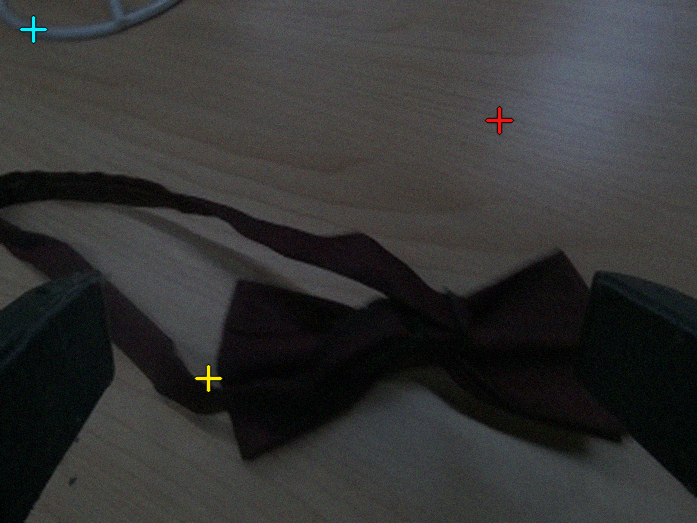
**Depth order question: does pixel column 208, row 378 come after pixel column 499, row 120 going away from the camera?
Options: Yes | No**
No

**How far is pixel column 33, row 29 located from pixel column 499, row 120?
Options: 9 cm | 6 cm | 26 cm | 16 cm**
26 cm

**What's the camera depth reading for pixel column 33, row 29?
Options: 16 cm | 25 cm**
25 cm

